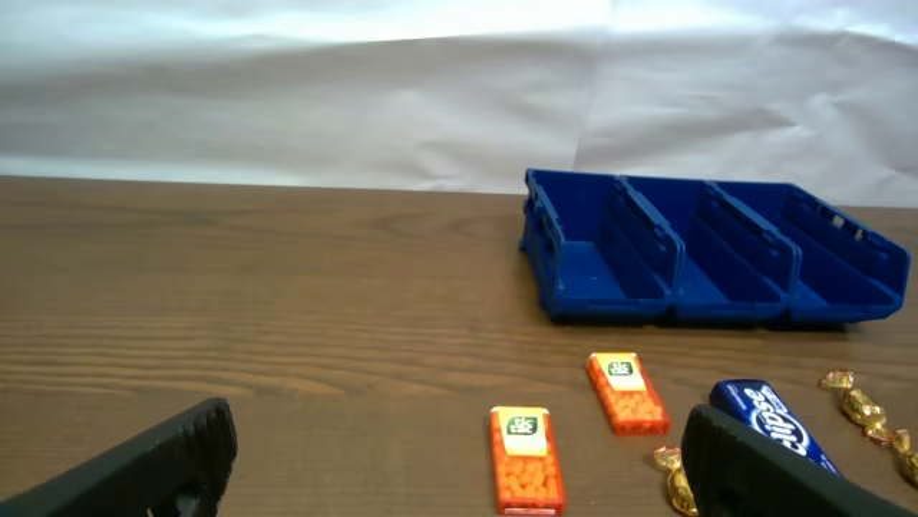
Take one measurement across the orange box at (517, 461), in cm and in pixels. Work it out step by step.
Physical span ≈ 3.8 cm
Edge pixels: (493, 464), (557, 457)
Span in pixels = sqrt((557 - 493)^2 + (464 - 457)^2) = 64 px
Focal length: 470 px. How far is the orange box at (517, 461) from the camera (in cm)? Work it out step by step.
Distance from the camera = focal length * physical span / span in pixels = 470 * 3.8 / 64 = 27.9 cm
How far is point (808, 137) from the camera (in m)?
0.613
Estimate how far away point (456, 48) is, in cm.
52.6
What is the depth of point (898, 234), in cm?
60.1
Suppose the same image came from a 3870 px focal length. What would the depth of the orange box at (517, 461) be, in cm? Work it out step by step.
Distance from the camera = focal length * physical span / span in pixels = 3870 * 3.8 / 64 = 229.8 cm
